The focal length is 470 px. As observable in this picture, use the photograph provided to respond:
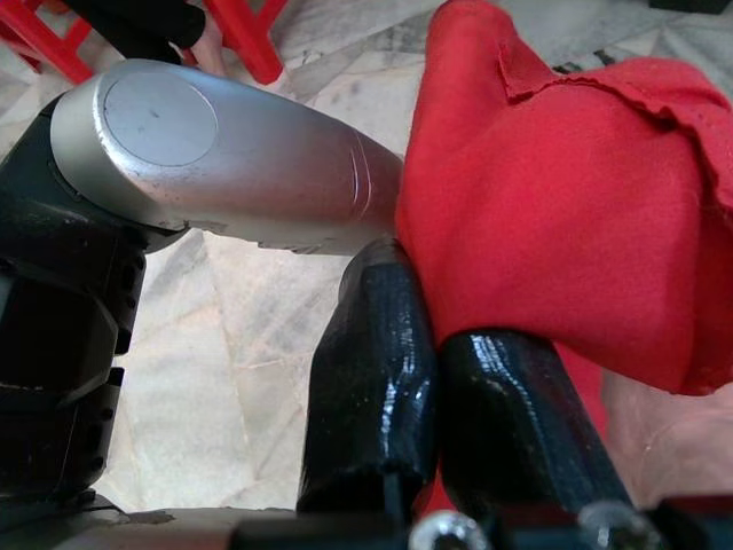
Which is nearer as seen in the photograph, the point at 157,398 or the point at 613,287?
the point at 613,287

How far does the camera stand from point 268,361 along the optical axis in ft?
2.731

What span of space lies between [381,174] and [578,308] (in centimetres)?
23.9

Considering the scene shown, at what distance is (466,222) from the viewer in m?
0.067

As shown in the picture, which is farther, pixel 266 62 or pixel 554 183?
pixel 266 62

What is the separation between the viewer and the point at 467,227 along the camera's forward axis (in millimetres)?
66

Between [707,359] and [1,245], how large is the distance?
21.6cm

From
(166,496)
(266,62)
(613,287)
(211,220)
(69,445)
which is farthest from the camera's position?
(266,62)

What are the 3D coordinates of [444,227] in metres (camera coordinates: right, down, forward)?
(0.012, -0.006, 0.069)

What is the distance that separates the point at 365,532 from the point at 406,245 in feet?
0.136

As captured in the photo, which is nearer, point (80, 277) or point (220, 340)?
point (80, 277)

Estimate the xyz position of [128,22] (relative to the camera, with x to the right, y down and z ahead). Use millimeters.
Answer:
(-477, -497, 929)

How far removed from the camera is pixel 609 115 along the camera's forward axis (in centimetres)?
7.1

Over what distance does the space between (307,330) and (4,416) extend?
667 mm

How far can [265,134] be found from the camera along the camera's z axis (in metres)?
0.231

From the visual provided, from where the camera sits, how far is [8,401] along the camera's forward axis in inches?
6.24

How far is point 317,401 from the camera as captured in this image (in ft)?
0.199

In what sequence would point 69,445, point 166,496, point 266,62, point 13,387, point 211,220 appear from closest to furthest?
point 13,387 → point 69,445 → point 211,220 → point 166,496 → point 266,62

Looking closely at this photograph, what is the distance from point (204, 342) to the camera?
88.6 centimetres

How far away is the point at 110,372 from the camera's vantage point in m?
0.208

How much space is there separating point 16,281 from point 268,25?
96.0cm

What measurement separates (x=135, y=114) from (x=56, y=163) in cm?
3.9

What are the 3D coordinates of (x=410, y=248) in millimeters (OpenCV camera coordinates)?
(7, -3, 72)
